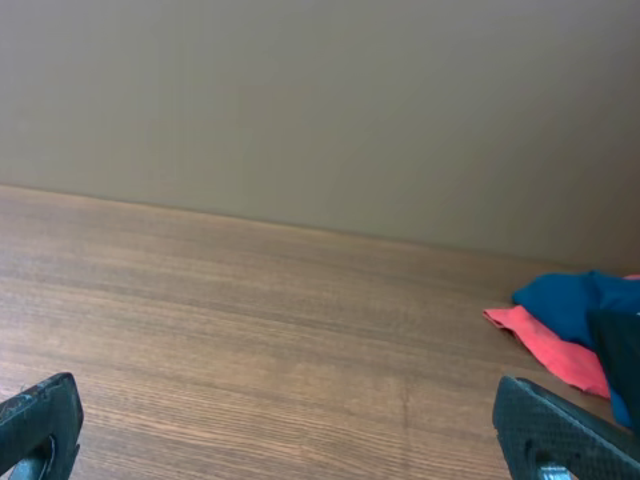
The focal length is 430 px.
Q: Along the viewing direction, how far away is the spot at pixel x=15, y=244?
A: 478 millimetres.
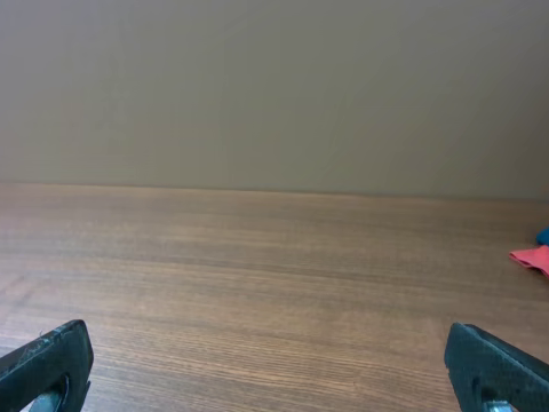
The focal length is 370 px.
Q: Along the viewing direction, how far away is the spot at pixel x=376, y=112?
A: 543 millimetres.
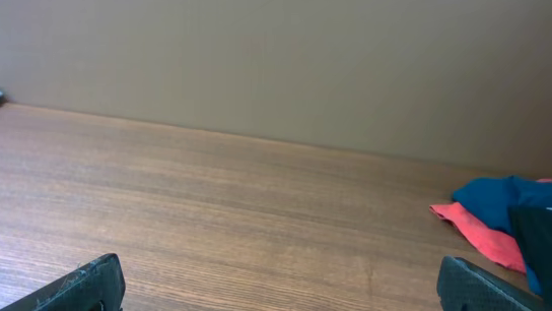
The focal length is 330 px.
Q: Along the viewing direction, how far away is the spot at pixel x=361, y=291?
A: 324 millimetres.
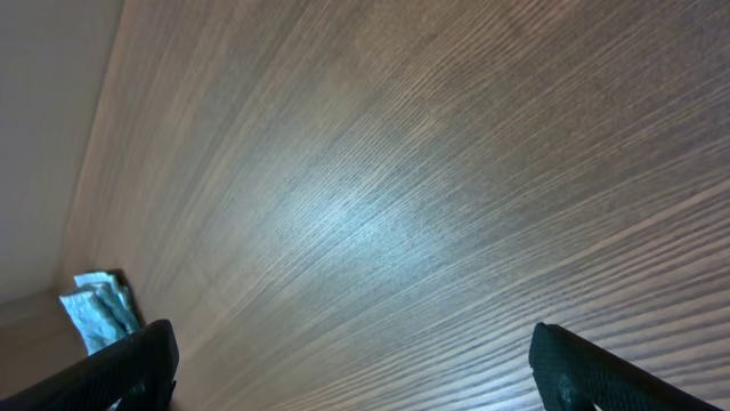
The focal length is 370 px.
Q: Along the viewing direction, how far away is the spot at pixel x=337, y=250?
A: 339 millimetres.
